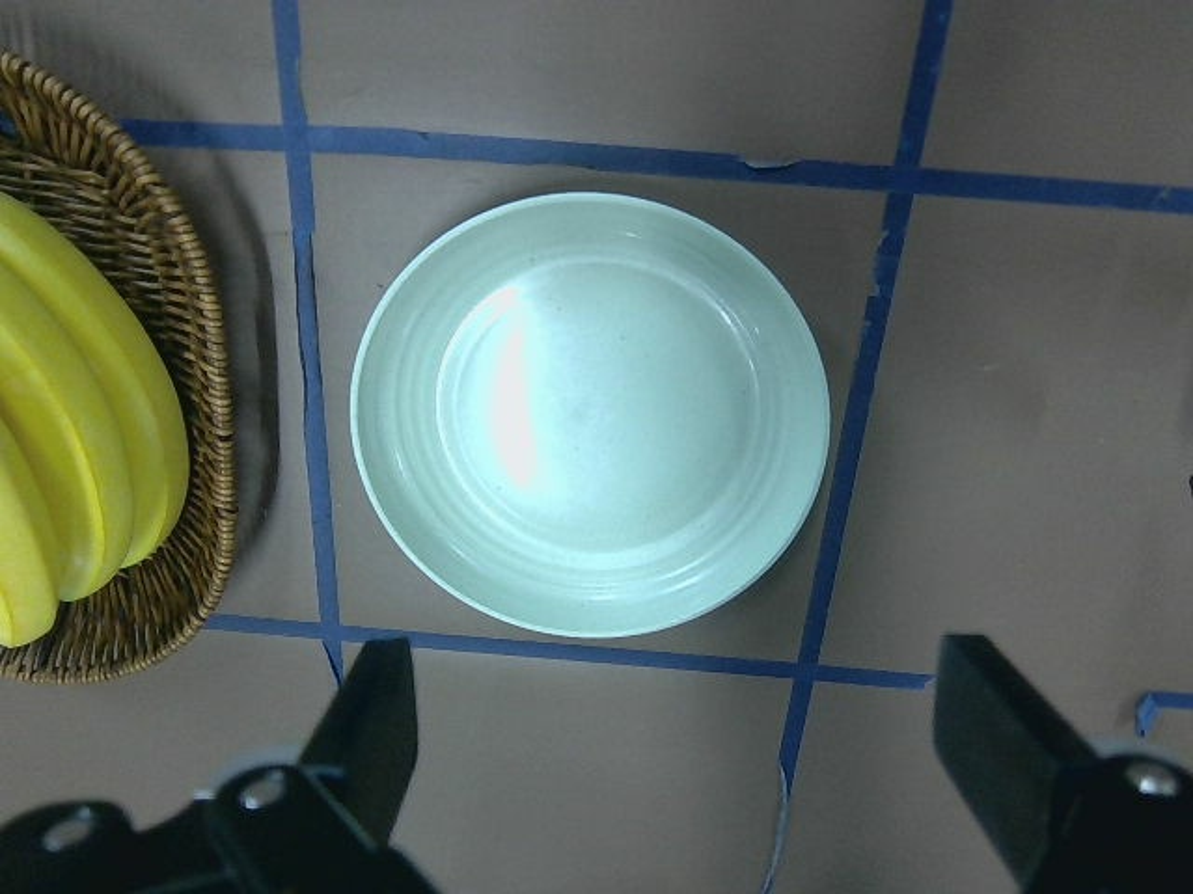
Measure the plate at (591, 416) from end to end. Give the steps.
Real size ~ 19.6 cm
Opposite edges: (351, 415), (830, 415)
Apparent size = 830 - 351 = 479 px
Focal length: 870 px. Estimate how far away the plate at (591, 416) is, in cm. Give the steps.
Depth = focal length * real size / apparent size = 870 * 19.6 / 479 = 35.6 cm
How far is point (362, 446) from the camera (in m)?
0.367
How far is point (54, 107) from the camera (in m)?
0.311
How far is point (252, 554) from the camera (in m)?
0.420
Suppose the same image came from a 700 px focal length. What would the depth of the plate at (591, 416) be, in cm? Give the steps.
Depth = focal length * real size / apparent size = 700 * 19.6 / 479 = 28.6 cm
